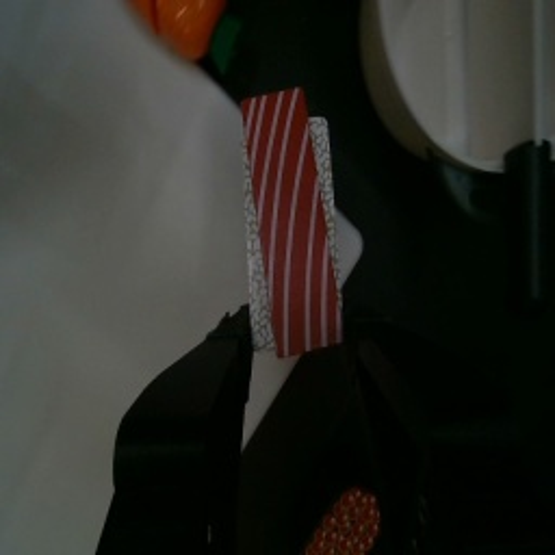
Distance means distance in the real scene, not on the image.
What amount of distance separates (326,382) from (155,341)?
9.8 centimetres

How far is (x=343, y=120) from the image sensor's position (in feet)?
0.573

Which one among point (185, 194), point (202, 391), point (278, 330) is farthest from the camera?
point (185, 194)

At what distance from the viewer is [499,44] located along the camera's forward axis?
0.541ft

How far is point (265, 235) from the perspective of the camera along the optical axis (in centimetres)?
11.7

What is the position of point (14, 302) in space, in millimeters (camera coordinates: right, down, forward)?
(-147, 10, 189)

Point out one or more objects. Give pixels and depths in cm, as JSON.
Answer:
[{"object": "salmon sushi", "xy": [289, 217], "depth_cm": 11.7}]

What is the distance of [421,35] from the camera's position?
16.9 centimetres

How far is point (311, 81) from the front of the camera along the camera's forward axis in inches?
6.80

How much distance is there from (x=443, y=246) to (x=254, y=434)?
131 millimetres

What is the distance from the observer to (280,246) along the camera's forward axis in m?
0.117

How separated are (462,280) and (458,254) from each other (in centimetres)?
1.1

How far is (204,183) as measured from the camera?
0.590 ft

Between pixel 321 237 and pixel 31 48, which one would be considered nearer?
pixel 321 237

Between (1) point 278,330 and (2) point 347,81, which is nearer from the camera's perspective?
(1) point 278,330

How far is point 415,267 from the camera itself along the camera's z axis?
7.22 inches

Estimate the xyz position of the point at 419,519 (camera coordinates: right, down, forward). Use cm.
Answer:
(3.4, 4.3, 8.0)

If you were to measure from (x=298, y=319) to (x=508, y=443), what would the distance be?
0.063m
